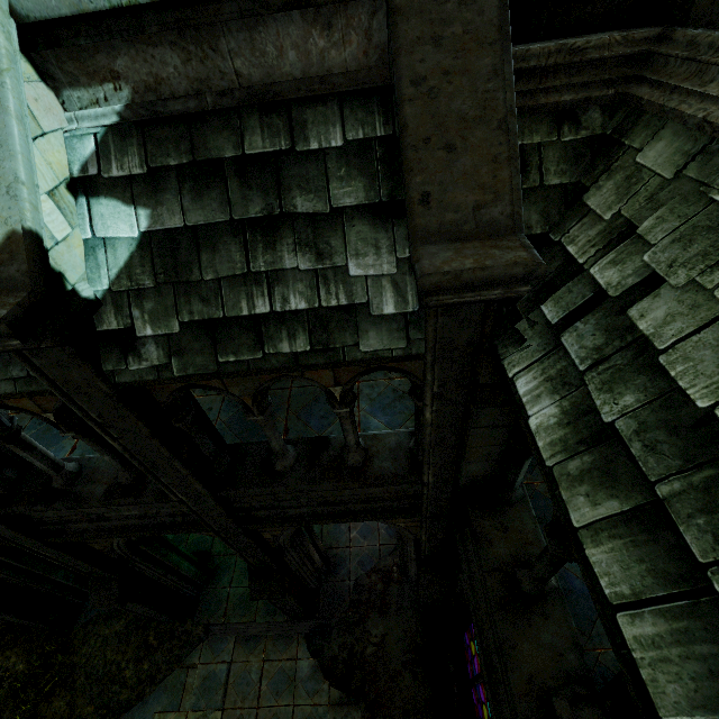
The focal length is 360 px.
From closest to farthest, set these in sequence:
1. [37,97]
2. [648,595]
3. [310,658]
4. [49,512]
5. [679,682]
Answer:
[679,682] → [648,595] → [37,97] → [49,512] → [310,658]

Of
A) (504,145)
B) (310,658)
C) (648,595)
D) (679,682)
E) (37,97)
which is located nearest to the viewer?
(679,682)

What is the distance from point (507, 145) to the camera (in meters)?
2.19

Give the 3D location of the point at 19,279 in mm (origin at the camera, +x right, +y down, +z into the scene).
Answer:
(-2293, -542, 2426)

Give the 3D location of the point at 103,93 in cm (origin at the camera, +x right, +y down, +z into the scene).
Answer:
(-206, -214, 290)

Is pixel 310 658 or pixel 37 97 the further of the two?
pixel 310 658

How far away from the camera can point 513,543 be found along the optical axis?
400cm

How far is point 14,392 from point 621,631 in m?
4.59

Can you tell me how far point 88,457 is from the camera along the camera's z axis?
5.43 meters

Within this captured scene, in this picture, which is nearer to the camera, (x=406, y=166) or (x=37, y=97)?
(x=406, y=166)

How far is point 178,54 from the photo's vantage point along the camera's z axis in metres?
2.74

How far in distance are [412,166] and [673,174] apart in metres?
1.55

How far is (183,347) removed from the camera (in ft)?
10.0

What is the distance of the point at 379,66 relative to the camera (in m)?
2.81

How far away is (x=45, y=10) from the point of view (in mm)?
2443

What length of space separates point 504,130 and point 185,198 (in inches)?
95.3

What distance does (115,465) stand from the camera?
485 centimetres

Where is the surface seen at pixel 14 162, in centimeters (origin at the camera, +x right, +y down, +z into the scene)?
(-228, -130, 237)

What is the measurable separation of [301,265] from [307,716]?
9.86m

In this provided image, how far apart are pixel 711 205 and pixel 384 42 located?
244 centimetres

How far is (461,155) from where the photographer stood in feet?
7.25

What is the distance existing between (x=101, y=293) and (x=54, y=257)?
402mm

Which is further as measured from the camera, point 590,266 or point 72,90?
point 72,90
